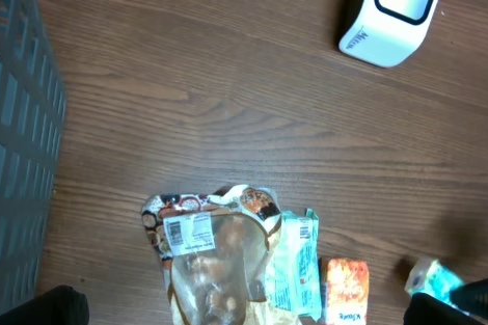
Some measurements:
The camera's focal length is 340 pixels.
With the gripper as reference, the teal packet at (291, 273) sits to the right.
The distance from the fingertips to the white barcode label at (190, 235) is 248 millimetres.
In camera coordinates, the teal packet at (291, 273) has a depth of 374 millimetres.
